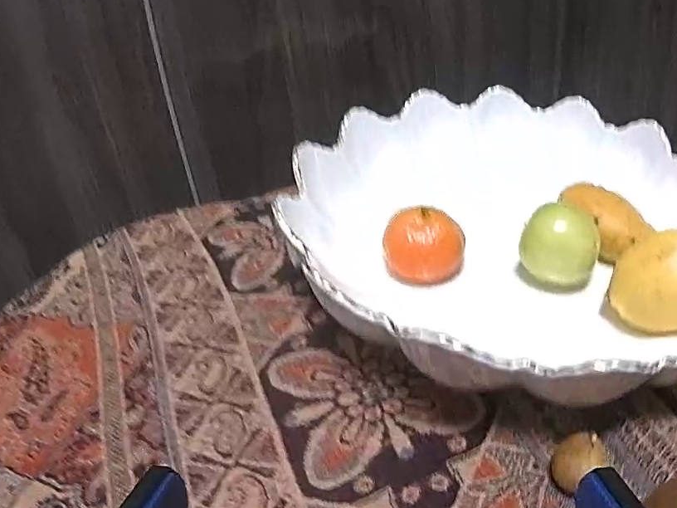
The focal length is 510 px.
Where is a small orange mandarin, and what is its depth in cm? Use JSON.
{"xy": [424, 245], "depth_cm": 27.8}
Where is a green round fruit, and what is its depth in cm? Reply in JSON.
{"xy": [559, 245], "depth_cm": 26.1}
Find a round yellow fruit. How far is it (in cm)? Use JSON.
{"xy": [662, 281], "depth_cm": 22.2}
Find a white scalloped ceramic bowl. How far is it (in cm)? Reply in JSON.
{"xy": [468, 138], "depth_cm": 36.0}
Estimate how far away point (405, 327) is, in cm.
19.1
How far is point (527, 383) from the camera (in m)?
0.191
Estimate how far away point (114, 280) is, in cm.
33.3
